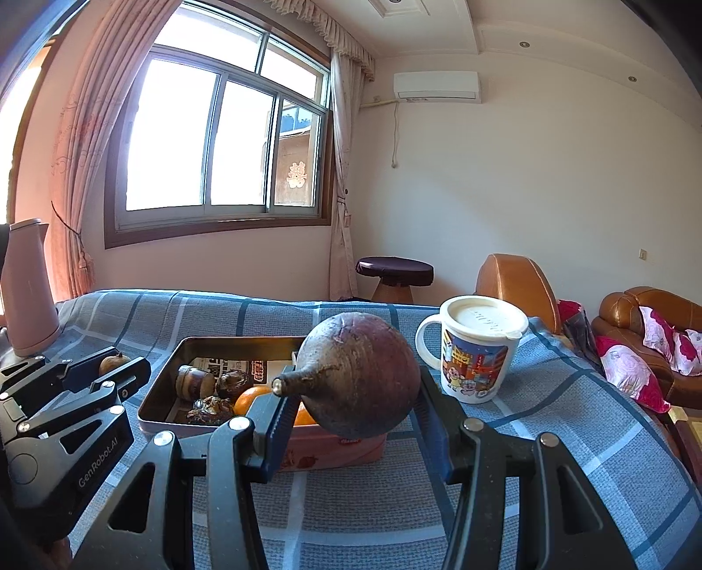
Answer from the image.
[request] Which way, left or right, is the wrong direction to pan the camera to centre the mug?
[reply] left
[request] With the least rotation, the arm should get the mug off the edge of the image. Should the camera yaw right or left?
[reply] left
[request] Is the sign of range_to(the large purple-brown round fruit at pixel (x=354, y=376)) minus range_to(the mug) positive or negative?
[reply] negative
